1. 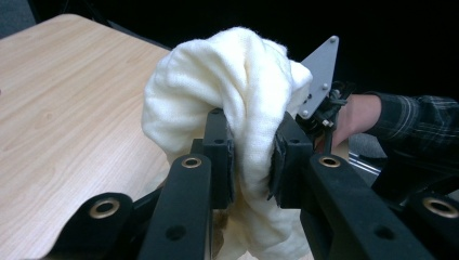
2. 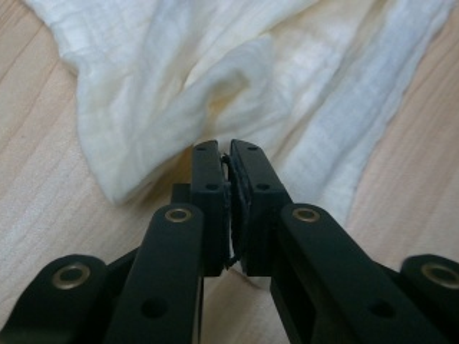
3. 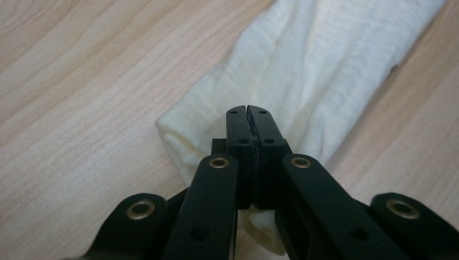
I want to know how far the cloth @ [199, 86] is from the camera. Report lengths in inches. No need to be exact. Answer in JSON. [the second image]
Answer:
{"estimate_in": 4}
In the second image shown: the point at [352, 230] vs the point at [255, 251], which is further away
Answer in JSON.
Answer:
{"estimate": "point at [352, 230]"}
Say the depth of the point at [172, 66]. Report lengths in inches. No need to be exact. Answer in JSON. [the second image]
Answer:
{"estimate_in": 5}
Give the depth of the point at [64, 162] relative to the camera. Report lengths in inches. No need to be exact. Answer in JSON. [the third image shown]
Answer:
{"estimate_in": 4}
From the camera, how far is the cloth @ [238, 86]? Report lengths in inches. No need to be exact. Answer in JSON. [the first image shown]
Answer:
{"estimate_in": 4}
